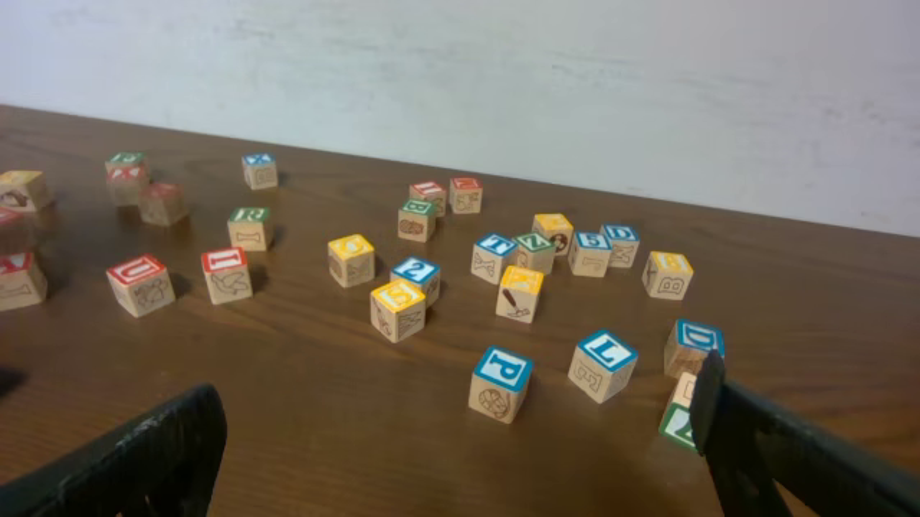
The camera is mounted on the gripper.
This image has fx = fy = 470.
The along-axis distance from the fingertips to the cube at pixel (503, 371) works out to 6 inches.
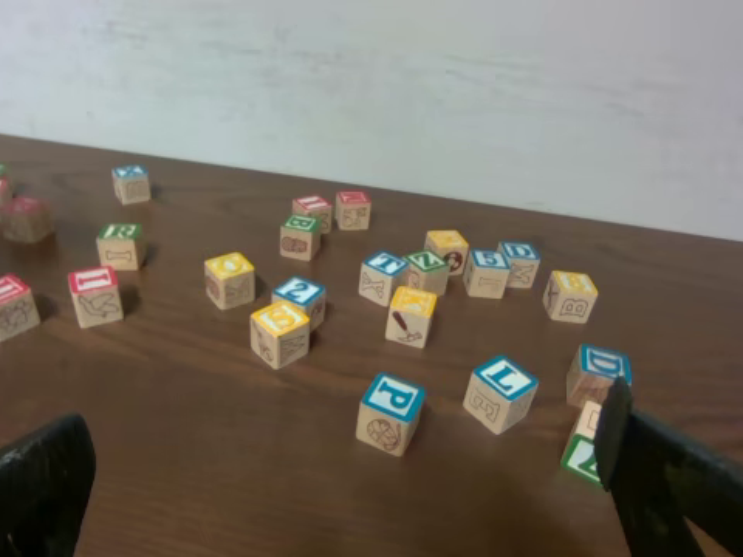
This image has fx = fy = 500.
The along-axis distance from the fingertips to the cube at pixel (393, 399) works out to 6 inches.
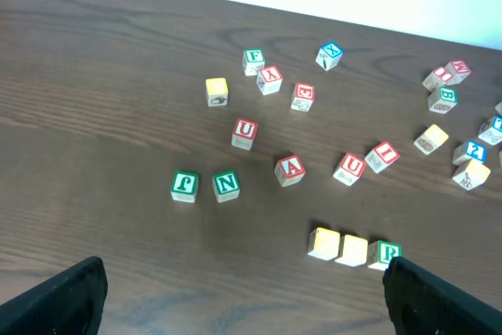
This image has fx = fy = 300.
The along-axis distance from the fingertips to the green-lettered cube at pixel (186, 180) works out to 11 inches.
